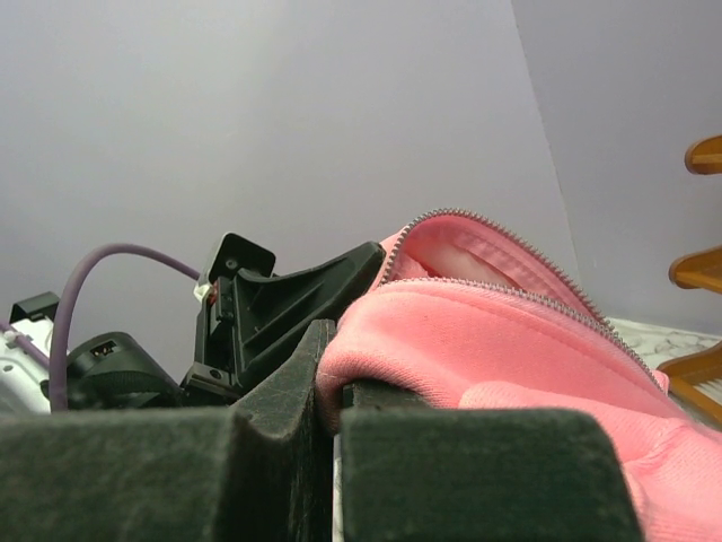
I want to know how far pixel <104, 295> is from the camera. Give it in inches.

approximately 23.3 inches

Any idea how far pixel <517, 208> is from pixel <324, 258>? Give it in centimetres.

approximately 38.0 centimetres

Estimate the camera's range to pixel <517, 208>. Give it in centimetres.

approximately 81.7 centimetres

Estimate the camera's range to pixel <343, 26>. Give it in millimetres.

approximately 675 millimetres

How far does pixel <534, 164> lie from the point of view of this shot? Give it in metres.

approximately 0.825 metres

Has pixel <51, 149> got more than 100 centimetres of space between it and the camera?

no

